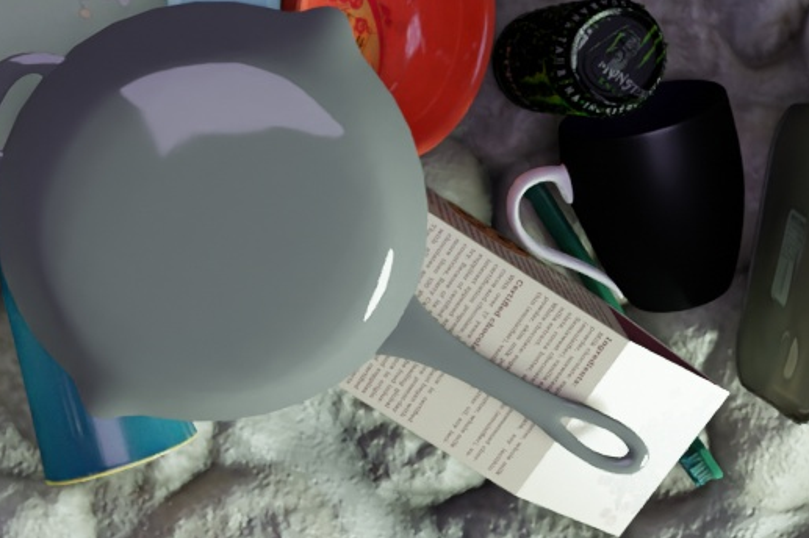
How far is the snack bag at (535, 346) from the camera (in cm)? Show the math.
Edge pixels: (429, 209), (727, 396)
Physical size ≈ 17.6 cm
Size in pixels = √((727 - 429)² + (396 - 209)²) = 352 px
Focal length ≈ 1440 px
Depth = focal length × physical size / size in pixels = 1440 × 17.6 / 352 = 72.0 cm
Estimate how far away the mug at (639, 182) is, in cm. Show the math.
Edge pixels: (505, 197), (744, 197)
Physical size ≈ 12.0 cm
Size in pixels = 744 - 505 = 239 px
Depth = focal length × physical size / size in pixels = 1440 × 12.0 / 239 = 72.3 cm
